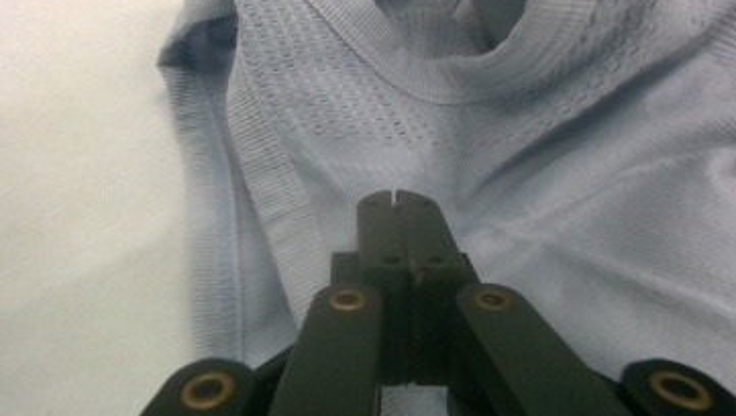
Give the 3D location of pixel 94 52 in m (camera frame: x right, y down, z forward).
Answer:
(-0.097, -0.055, 0.151)

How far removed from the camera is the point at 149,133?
0.14 m

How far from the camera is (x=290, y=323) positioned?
114mm

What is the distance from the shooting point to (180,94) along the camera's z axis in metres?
0.14

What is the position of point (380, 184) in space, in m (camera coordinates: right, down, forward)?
(0.003, -0.006, 0.121)

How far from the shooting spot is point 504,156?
0.447 ft

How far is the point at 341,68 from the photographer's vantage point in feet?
0.41

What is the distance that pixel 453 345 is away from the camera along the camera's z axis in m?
0.07

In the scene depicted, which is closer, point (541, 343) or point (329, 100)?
point (541, 343)

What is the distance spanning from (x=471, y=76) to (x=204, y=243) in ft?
0.31

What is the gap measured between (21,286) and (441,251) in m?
0.12

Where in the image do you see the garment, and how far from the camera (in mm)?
(549, 162), 137 mm

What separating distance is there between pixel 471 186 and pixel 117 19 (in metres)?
0.14

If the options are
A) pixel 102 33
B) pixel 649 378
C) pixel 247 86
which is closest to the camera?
pixel 649 378

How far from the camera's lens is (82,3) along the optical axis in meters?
0.16

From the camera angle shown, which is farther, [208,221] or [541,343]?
[208,221]

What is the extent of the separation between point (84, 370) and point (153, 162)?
64mm

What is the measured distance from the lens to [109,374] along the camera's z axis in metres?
0.12
